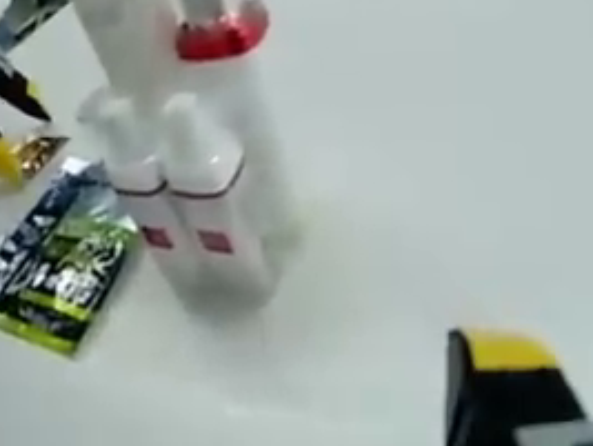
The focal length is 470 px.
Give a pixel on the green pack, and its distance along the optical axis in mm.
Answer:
[54, 265], 276 mm

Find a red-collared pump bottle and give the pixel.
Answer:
[216, 61]

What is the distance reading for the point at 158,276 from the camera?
0.866 ft

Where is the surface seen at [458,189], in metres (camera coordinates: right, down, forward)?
(0.096, -0.016, 0.264)

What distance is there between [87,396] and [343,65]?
1.032 ft

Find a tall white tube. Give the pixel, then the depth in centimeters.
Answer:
[112, 5], 18.4 centimeters

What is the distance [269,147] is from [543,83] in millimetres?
233

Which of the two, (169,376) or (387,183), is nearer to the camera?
(169,376)

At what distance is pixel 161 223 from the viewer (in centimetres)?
20.2

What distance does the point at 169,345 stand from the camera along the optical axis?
0.758ft

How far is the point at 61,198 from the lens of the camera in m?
0.33

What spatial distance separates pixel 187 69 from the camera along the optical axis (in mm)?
189

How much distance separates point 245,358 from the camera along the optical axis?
219 millimetres

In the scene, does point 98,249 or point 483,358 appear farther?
point 98,249

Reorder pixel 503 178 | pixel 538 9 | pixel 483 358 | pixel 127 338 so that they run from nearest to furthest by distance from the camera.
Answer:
pixel 483 358 < pixel 127 338 < pixel 503 178 < pixel 538 9

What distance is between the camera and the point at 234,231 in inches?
7.80

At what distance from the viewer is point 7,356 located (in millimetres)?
235

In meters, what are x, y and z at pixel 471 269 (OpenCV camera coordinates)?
(0.091, 0.026, 0.228)

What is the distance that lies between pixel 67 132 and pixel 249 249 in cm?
29.0

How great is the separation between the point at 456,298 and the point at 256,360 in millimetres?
100
